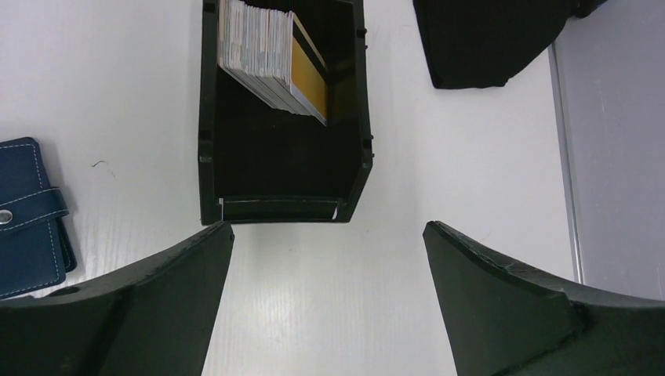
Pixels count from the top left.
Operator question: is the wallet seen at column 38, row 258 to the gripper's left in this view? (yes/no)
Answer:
yes
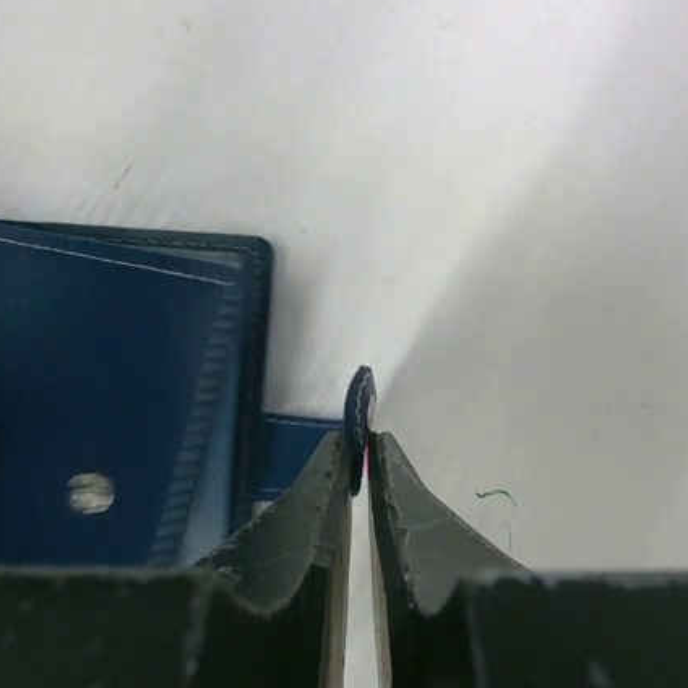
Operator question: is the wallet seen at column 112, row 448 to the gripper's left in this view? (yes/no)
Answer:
yes
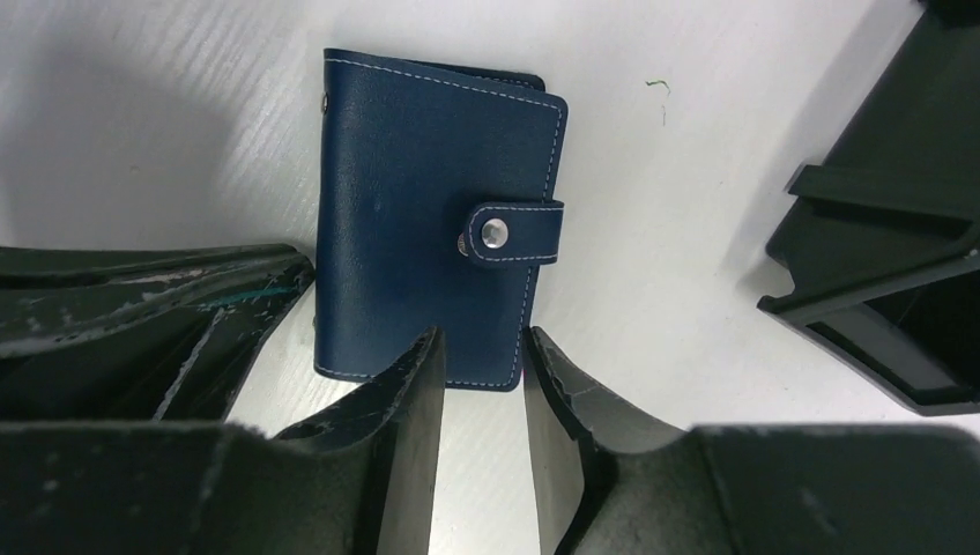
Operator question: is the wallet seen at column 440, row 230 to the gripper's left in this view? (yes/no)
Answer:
yes
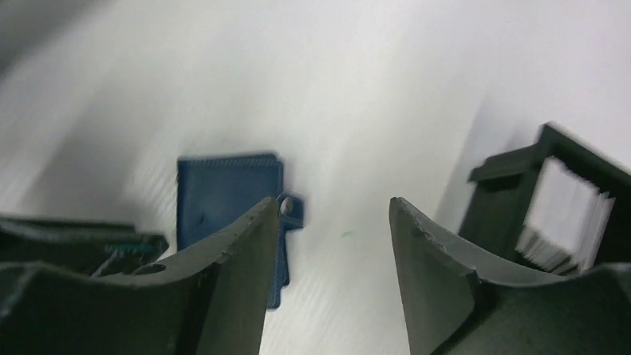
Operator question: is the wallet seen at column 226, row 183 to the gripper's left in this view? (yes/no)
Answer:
yes
